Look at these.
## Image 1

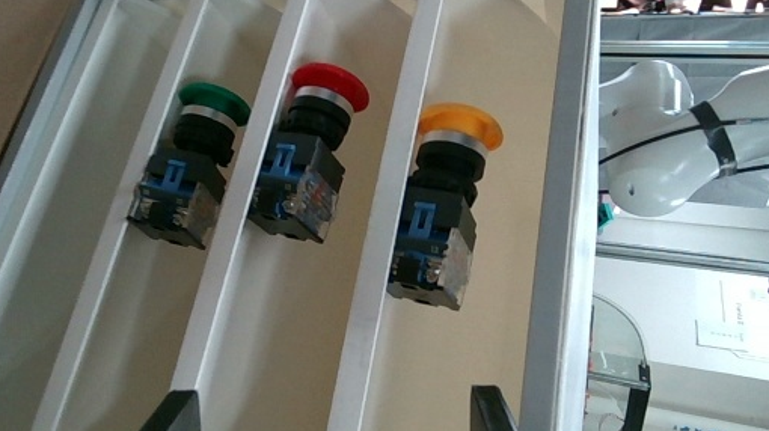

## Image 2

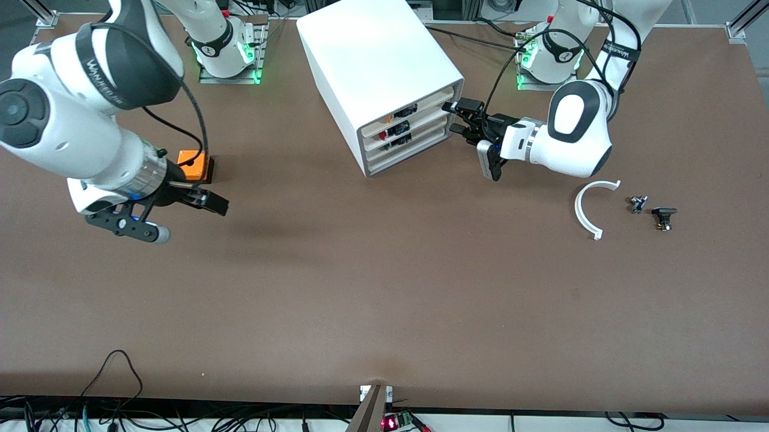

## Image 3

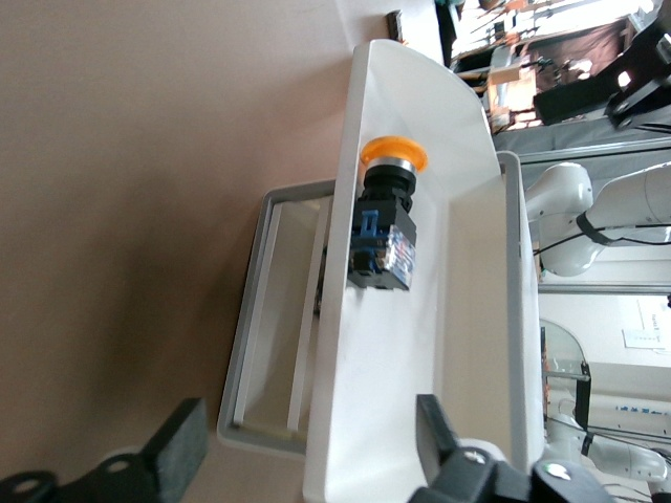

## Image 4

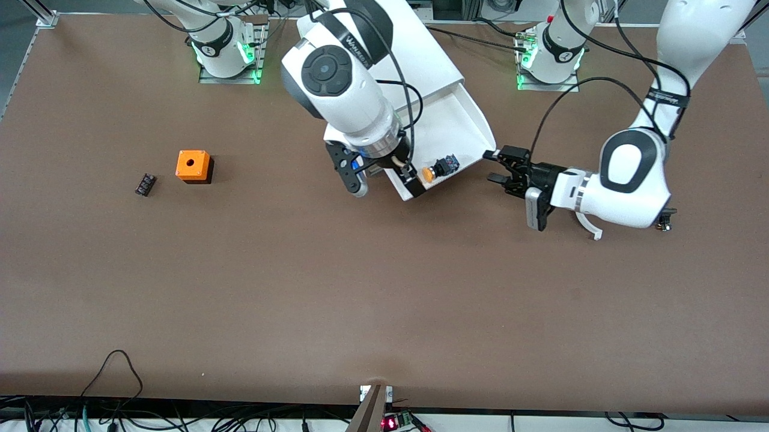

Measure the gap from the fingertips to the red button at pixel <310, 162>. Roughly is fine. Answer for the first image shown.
113 mm
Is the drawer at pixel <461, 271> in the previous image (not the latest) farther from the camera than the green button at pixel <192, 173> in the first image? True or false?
True
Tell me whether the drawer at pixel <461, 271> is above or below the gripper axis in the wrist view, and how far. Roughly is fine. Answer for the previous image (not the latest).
30 mm up
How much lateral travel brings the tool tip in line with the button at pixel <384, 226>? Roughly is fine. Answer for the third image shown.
33 mm to the right
